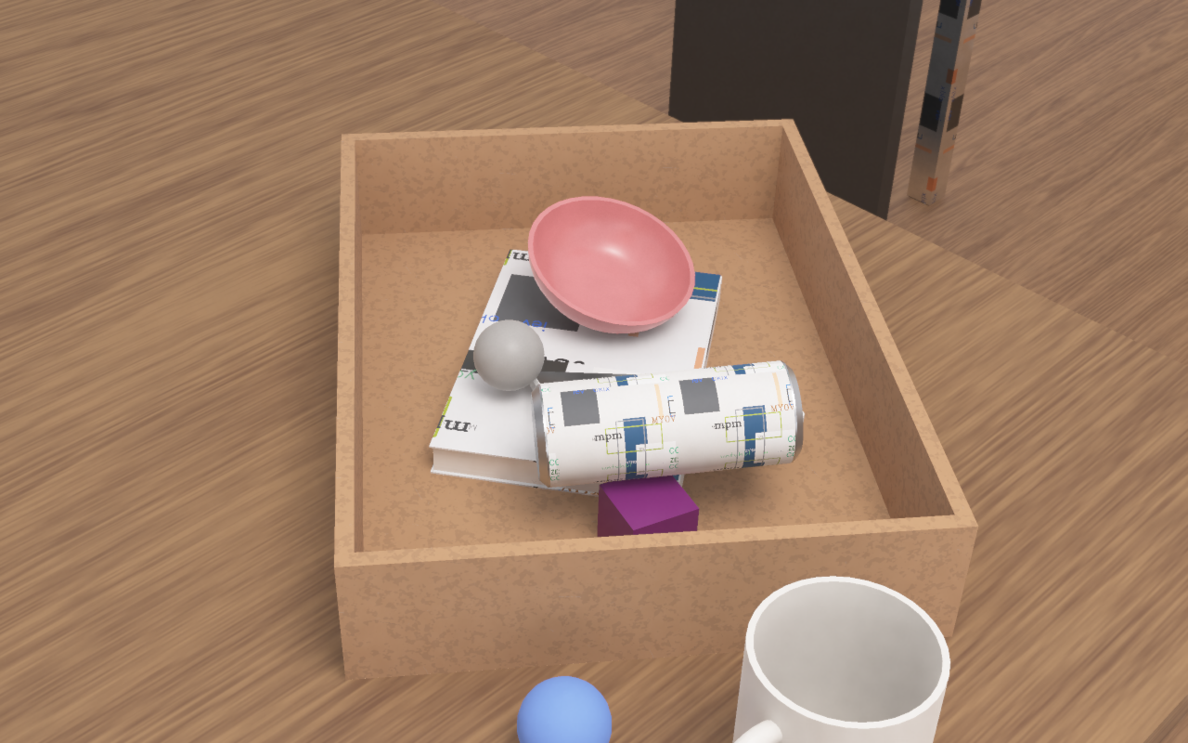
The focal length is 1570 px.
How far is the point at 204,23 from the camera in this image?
1.315 meters

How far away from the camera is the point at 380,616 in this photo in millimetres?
727

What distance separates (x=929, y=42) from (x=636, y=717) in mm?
2335

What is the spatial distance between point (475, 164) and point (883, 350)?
0.325m

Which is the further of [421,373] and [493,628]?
[421,373]

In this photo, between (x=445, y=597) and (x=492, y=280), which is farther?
(x=492, y=280)

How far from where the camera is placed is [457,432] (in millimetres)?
864

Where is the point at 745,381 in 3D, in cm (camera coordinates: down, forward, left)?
(0.5, 78.7, -7.6)

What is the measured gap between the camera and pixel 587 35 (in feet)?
9.331

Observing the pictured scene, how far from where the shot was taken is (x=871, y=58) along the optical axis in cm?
214.3

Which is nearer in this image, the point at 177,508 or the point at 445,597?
the point at 445,597

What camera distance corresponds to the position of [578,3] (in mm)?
2954

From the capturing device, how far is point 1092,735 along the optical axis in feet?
2.414

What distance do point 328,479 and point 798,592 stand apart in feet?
1.005

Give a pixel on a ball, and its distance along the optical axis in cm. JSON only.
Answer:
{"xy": [509, 355], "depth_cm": 85.8}

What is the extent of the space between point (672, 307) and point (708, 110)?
152.0 cm

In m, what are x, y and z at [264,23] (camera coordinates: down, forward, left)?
(-0.292, 1.318, 0.278)

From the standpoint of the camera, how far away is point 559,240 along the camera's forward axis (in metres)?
0.964
